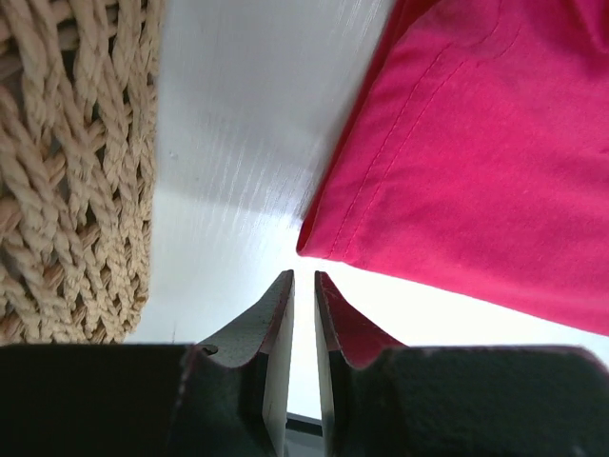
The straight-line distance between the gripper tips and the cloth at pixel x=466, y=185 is 8 centimetres.
